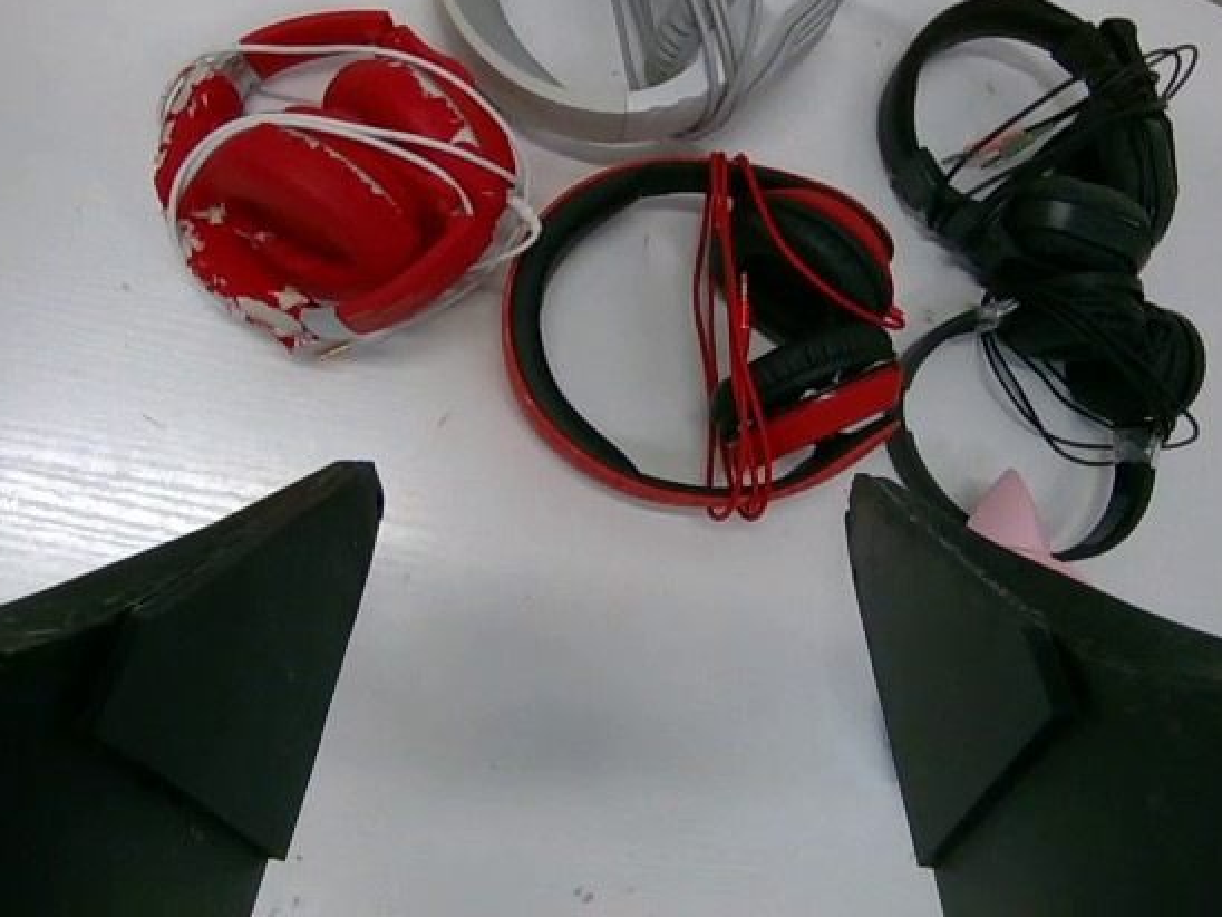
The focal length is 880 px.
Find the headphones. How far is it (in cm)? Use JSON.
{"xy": [353, 213], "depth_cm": 31.3}
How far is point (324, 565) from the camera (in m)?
0.129
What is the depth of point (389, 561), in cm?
37.1
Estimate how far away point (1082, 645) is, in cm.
7.3
